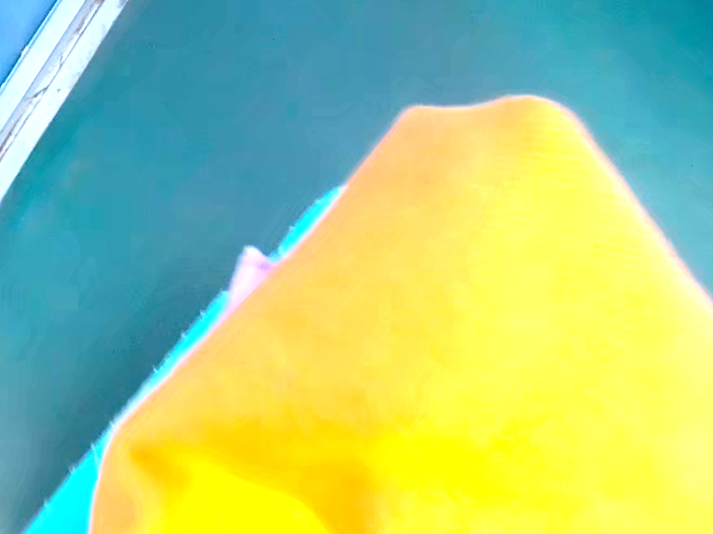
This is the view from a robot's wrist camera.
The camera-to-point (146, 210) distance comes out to 24.0 cm.
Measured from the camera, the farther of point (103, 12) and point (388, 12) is point (388, 12).
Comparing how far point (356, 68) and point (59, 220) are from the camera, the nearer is point (59, 220).
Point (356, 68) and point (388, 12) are 2.9 cm apart.
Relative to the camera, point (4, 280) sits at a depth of 21.6 cm.
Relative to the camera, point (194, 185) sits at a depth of 24.8 cm.
